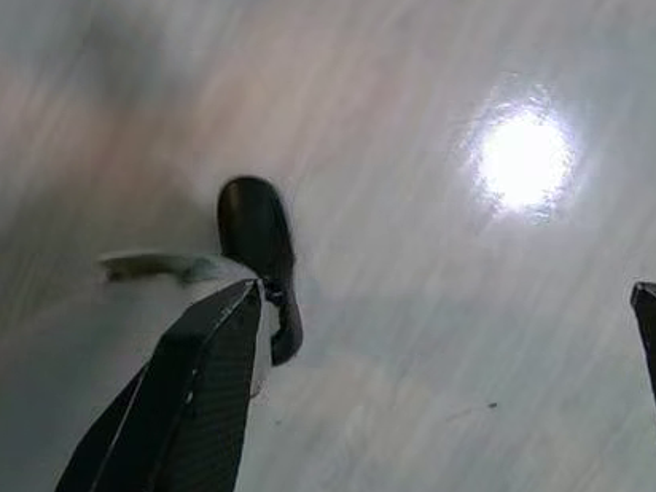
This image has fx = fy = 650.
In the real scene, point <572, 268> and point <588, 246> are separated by 3 centimeters, point to point.
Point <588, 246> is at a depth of 62 centimeters.
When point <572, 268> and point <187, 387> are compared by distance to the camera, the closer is point <187, 387>.
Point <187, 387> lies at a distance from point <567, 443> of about 66 centimeters.
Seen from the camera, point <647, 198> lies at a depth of 60 centimeters.
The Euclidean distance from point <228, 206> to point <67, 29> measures 21 centimeters.
